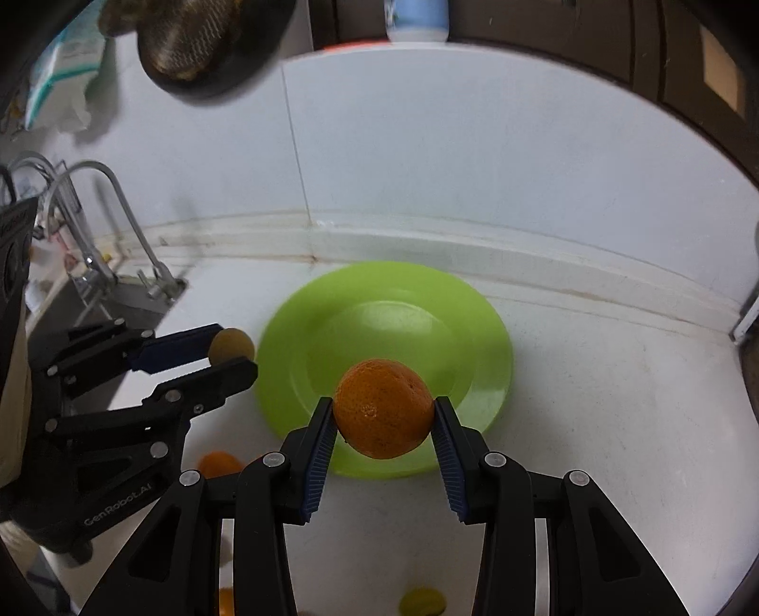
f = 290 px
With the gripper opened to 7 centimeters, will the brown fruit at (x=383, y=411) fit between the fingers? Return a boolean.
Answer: True
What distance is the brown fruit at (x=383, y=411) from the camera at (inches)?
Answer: 3.9 inches
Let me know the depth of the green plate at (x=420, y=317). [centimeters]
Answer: 27.2 centimeters
